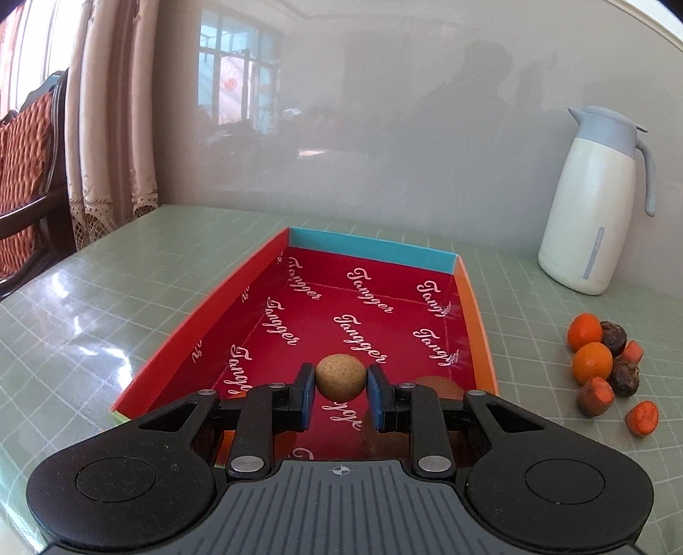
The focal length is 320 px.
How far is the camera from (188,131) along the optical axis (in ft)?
1.711

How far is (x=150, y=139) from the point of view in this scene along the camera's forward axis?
49.8cm

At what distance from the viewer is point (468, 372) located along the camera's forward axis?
0.610 ft

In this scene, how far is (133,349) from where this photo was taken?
8.38 inches

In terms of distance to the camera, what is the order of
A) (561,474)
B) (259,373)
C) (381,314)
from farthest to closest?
(381,314) → (259,373) → (561,474)

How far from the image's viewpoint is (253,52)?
0.428m

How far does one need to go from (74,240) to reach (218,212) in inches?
15.49

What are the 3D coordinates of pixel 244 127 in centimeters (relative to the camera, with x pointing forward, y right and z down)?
(49.9, -17.3, -30.0)

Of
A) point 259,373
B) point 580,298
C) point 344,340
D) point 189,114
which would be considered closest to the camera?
point 259,373

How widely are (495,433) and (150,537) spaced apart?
79 mm

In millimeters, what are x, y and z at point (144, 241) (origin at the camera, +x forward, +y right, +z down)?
(392, -283, -76)

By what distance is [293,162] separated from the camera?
511 millimetres

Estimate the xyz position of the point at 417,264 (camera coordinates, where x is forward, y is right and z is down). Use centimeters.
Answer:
(29.1, 7.1, -2.8)

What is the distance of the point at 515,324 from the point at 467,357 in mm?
133

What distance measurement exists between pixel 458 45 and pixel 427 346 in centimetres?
45.2

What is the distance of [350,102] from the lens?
1.452 feet

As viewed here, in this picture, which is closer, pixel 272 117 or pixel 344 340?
pixel 344 340

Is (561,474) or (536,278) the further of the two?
(536,278)

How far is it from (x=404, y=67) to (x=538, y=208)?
31.2cm

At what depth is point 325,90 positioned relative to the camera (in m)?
0.441

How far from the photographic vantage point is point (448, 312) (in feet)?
0.929

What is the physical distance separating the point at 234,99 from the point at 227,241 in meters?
0.294

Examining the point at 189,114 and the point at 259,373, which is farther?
the point at 189,114
